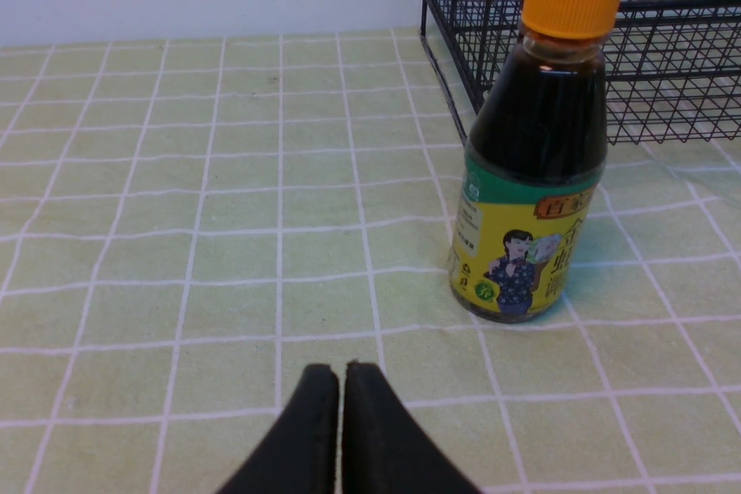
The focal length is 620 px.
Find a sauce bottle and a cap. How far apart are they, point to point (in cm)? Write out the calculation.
Sauce bottle: pixel (536, 146), depth ≈ 23.4 cm
Cap: pixel (567, 19), depth ≈ 20.8 cm
Gap in the image plane ≈ 3.8 cm
Depth gap = 23.4 - 20.8 = 2.6 cm
Total distance = √(gap in the image plane² + depth gap²) = √(3.8² + 2.6²) = 4.6 cm
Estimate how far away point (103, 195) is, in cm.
37.7
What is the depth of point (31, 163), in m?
0.40
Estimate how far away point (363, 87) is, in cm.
47.1
